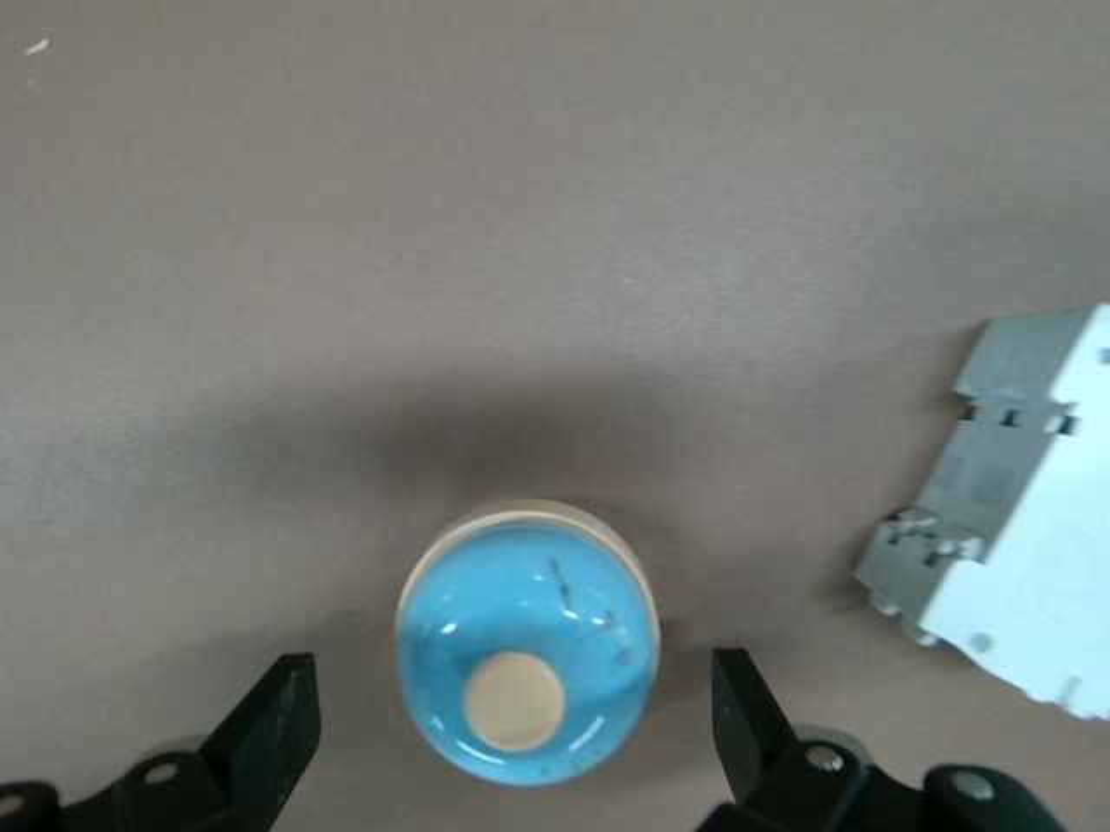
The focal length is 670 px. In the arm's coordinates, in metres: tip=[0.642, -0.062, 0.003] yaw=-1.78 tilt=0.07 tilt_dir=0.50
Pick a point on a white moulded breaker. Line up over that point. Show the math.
White moulded breaker: pixel (1024, 520)
Where the gripper would land: (514, 662)
Error right in the image ≈ 0.105 m
Error up in the image ≈ 0.041 m
Image right, in the arm's axes = (cos(yaw), sin(yaw)) = (cos(-1.78), sin(-1.78)) = (-0.208, -0.978)
Image up, in the arm's axes = (-sin(yaw), cos(yaw)) = (0.978, -0.208)
Move = error right × image right + error up × image up = 0.105 × (-0.208, -0.978) + 0.041 × (0.978, -0.208) = (0.018, -0.111) m
Target = tip + move = (0.642, -0.062) + (0.018, -0.111) = (0.660, -0.173) m
Length of the move = √(0.018² + (-0.111)²) = 0.112 m
Lined up before the move (within 0.02 m)? 0.112 ≥ 0.02, so no
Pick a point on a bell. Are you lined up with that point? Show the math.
Bell: pixel (529, 643)
Where the gripper would land: (514, 662)
Error right in the image ≈ 0.007 m
Error up in the image ≈ 0.017 m
Image right, in the arm's axes = (cos(yaw), sin(yaw)) = (cos(-1.78), sin(-1.78)) = (-0.208, -0.978)
Image up, in the arm's axes = (-sin(yaw), cos(yaw)) = (0.978, -0.208)
Move = error right × image right + error up × image up = 0.007 × (-0.208, -0.978) + 0.017 × (0.978, -0.208) = (0.015, -0.010) m
Target = tip + move = (0.642, -0.062) + (0.015, -0.010) = (0.657, -0.072) m
Length of the move = √(0.015² + (-0.010)²) = 0.018 m
Lined up (within 0.02 m)? 0.018 < 0.02, so yes
